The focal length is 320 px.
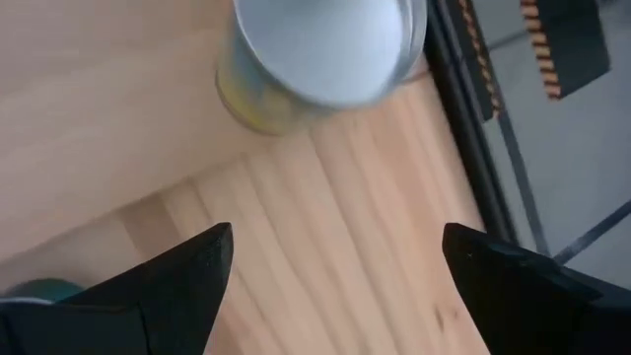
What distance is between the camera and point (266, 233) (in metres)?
0.240

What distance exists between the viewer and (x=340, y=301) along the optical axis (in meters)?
0.266

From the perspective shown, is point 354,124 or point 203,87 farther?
point 354,124

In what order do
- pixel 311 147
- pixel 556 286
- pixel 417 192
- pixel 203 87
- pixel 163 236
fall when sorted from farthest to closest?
pixel 417 192 → pixel 311 147 → pixel 163 236 → pixel 203 87 → pixel 556 286

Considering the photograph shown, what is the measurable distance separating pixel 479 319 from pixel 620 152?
227.3 centimetres

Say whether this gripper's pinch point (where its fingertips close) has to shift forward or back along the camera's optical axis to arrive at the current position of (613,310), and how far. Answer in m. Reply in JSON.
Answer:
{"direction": "back", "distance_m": 0.055}

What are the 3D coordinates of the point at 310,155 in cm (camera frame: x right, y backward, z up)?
(-0.2, -24.9, 1.8)

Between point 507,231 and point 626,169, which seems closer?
point 507,231

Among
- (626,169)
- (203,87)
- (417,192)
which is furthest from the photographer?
(626,169)

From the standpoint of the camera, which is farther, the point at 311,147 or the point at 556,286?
the point at 311,147

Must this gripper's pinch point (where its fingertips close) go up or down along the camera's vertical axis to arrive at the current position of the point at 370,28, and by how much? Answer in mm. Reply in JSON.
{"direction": "up", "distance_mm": 75}

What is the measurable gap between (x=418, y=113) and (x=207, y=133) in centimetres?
18.4

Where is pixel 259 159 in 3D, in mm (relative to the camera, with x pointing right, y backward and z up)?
(-39, -236, 14)

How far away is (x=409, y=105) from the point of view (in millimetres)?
278

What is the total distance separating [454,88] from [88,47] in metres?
0.270

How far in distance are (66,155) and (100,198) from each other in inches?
1.08

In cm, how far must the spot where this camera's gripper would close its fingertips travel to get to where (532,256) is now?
5.4

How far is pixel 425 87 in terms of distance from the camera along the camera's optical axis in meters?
0.284

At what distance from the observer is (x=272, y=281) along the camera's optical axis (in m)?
0.243

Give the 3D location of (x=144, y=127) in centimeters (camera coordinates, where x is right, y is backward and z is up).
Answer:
(-9.4, -17.7, 2.8)

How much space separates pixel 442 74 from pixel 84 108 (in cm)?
27.0

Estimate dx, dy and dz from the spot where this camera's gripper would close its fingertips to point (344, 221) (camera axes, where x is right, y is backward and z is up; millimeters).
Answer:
(15, -152, -16)

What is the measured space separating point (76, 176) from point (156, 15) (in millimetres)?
98

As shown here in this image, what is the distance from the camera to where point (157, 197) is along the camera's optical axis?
0.702 feet

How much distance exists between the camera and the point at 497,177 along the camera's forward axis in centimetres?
29.2

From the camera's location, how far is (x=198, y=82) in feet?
0.611

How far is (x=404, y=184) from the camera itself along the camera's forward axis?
27.9cm
